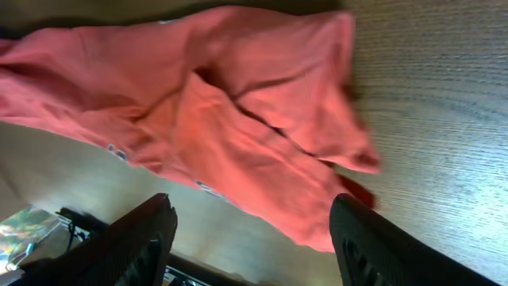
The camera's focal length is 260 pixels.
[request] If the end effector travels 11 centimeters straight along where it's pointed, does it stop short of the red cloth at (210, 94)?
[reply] Yep.
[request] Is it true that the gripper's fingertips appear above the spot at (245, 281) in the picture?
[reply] Yep.
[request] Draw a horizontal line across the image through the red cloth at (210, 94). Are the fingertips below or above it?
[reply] Below.
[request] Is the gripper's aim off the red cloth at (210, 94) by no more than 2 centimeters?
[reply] Nope.
